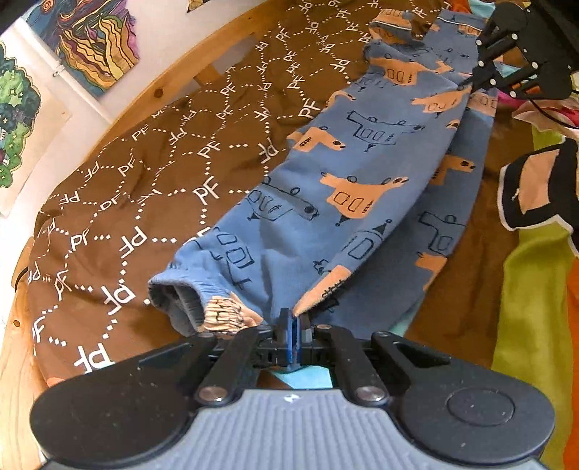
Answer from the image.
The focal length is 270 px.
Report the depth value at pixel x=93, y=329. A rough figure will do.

Approximately 16 cm.

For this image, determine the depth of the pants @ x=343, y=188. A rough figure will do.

The camera is 24 cm from the pants @ x=343, y=188.

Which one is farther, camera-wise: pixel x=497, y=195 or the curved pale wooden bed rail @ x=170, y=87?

That would be the curved pale wooden bed rail @ x=170, y=87.

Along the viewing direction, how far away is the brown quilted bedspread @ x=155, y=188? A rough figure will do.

Close to 29 cm.

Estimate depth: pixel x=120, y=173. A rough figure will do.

Roughly 31 cm.

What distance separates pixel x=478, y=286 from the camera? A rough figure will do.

Somewhere near 17 cm.

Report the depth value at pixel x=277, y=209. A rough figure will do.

About 24 cm.

